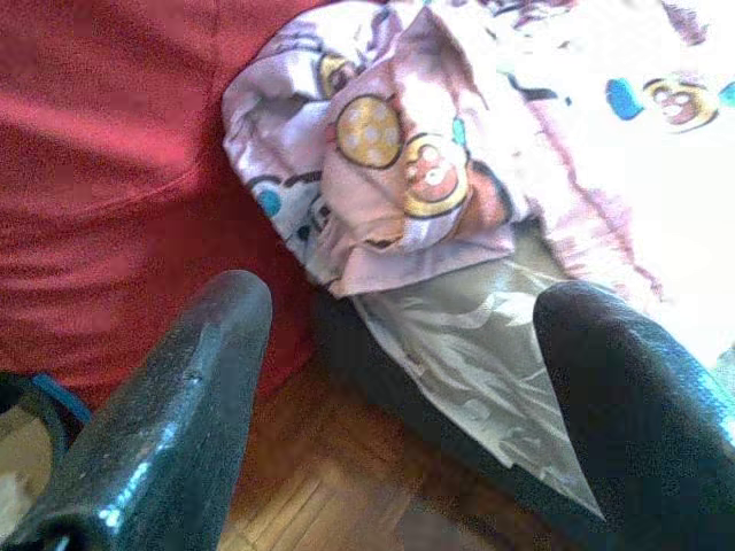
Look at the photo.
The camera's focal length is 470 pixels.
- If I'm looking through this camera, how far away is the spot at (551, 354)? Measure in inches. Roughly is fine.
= 4
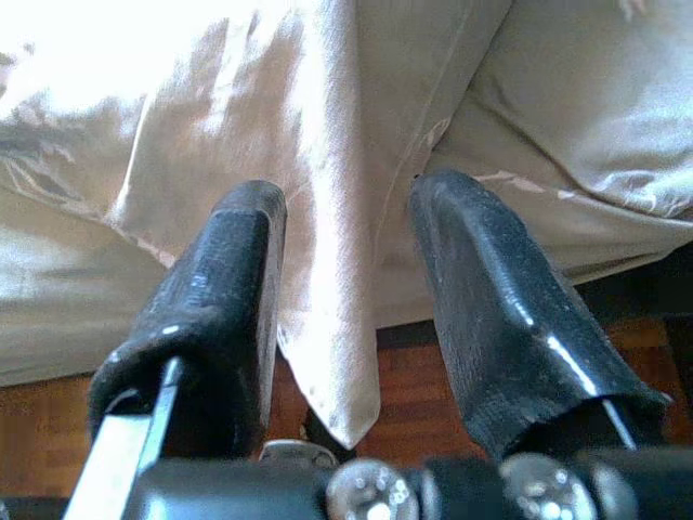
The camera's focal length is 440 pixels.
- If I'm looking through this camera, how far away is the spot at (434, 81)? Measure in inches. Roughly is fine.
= 9
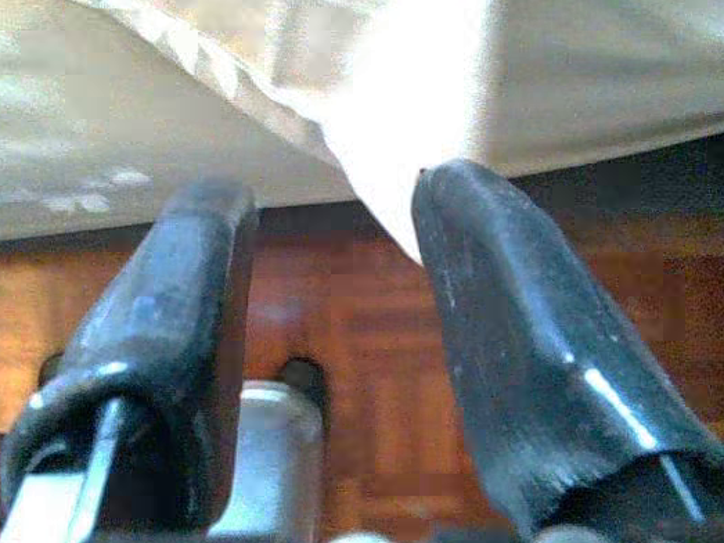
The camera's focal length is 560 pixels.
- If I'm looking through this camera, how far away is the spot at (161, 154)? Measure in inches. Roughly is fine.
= 11
